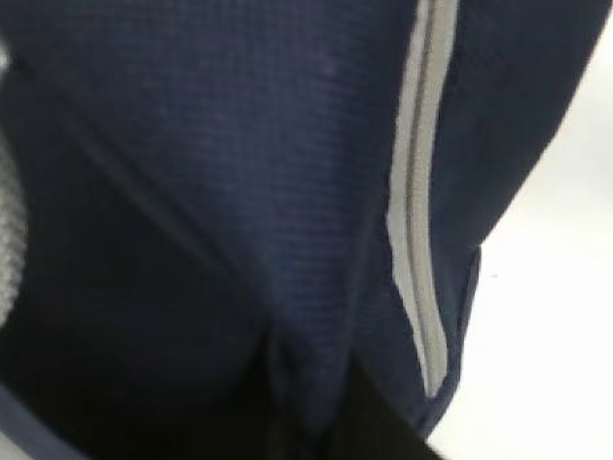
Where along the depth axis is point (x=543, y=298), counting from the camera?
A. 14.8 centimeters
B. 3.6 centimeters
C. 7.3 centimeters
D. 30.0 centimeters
D.
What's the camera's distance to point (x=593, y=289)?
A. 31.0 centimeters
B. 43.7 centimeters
A.
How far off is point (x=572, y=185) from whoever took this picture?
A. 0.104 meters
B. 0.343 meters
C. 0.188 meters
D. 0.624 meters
B.
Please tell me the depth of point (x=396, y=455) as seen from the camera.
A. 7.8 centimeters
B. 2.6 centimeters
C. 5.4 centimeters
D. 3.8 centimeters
A.
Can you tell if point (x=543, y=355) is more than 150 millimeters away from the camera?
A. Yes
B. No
A.
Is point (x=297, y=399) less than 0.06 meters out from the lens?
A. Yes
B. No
B.
